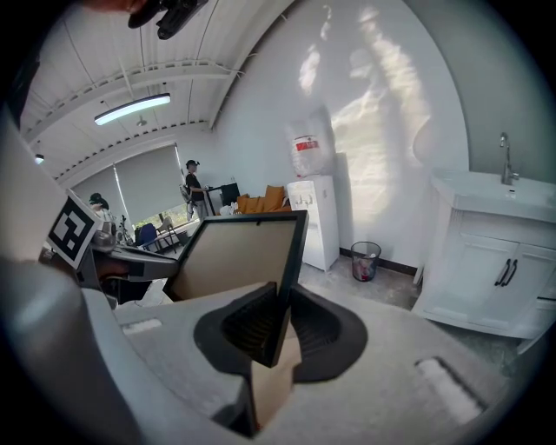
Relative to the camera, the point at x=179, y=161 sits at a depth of 2.576m.
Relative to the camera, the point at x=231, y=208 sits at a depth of 2.703m.
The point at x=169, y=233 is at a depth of 2.328m.
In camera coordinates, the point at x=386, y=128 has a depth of 0.626m.
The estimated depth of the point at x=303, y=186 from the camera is 1.001m.
